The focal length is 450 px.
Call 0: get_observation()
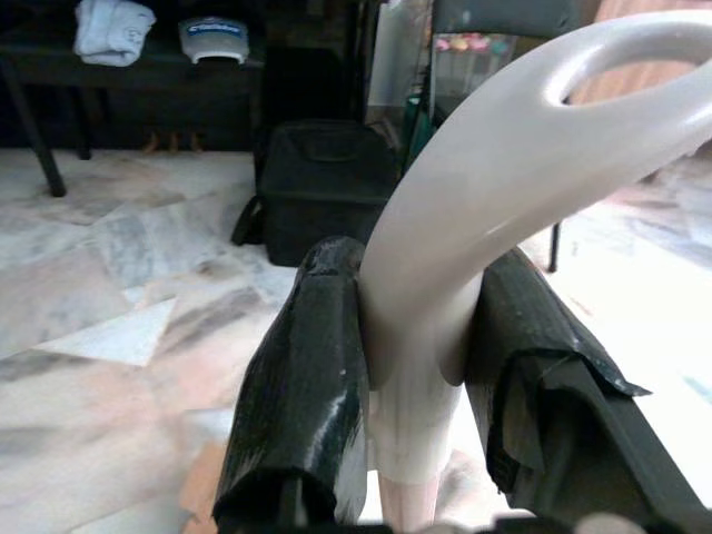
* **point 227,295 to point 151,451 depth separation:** 0.30 m
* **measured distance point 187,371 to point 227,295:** 0.23 m
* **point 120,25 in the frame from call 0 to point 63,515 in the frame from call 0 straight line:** 1.10 m
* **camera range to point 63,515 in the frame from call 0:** 0.75 m
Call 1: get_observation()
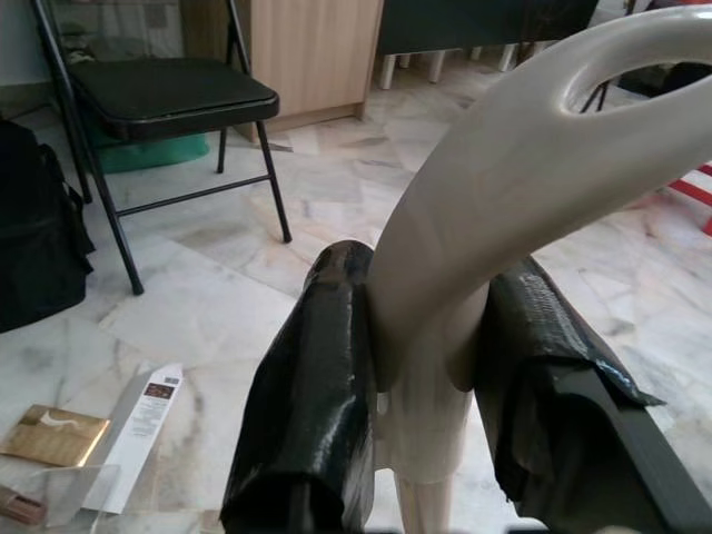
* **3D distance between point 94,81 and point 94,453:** 0.71 m
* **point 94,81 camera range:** 0.91 m
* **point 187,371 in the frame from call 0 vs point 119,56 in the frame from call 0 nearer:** Point 187,371 in the frame from call 0
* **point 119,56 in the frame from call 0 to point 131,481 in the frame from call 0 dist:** 0.97 m
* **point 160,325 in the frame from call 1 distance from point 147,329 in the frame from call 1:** 0.03 m
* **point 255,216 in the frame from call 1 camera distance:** 1.27 m
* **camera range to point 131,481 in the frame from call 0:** 0.79 m
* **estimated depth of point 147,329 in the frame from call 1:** 0.94 m
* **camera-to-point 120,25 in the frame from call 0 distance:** 1.13 m
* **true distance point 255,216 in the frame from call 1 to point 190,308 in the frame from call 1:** 0.37 m
